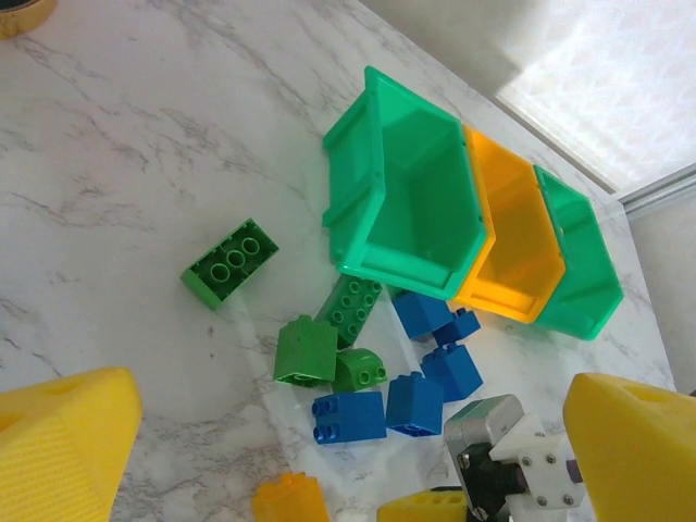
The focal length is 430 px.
[request] Which would use up more space in a suitcase: the green brick at (237, 256) or the green bin at (405, 220)?
[reply] the green bin
[request] With columns numbered from the left edge, is the column shift that would bring the green brick at (237, 256) to the centre negative or positive?
[reply] positive
[request] If the green brick at (237, 256) were used as a stand-in for the size of the green bin at (405, 220), would that overestimate or underestimate the size of the green bin at (405, 220)?
[reply] underestimate
